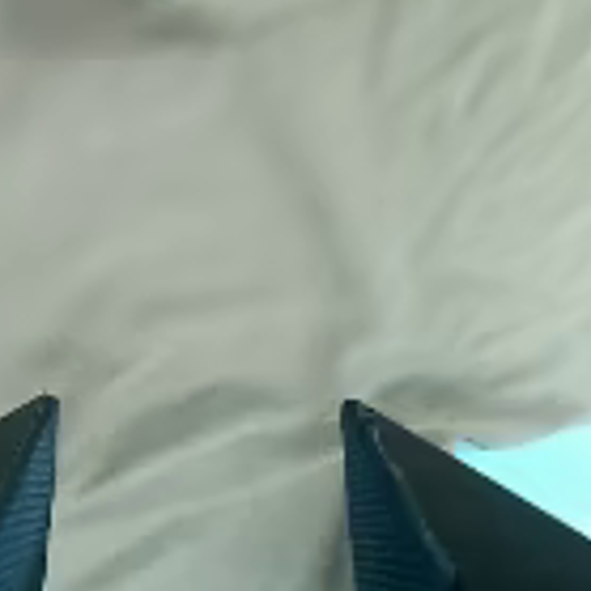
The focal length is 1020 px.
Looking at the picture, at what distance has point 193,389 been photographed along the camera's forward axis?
0.309 metres

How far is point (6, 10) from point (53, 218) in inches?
2.18

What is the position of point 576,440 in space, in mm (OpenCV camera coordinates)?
(128, 66, 481)

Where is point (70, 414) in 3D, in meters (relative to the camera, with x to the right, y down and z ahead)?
(-0.064, 0.034, 0.286)

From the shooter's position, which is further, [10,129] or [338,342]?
[338,342]

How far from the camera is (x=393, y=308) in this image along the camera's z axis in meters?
0.342

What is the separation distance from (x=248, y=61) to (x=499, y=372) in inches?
7.89

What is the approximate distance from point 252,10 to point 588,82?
0.137 metres

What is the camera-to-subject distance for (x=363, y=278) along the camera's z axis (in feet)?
1.066

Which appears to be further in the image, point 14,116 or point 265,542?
point 265,542

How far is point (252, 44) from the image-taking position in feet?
0.809

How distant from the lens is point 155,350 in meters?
0.290

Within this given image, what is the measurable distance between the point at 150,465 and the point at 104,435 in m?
0.026

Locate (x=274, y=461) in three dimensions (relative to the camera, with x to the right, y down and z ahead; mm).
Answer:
(-7, 58, 356)

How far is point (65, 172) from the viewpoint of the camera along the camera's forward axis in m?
0.238

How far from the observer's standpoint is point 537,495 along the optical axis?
1.620ft

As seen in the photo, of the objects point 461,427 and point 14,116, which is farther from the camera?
point 461,427

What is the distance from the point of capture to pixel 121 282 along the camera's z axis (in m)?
0.268

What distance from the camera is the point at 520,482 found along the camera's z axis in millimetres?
475

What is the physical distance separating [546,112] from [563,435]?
0.191m

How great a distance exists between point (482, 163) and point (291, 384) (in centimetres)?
9.3
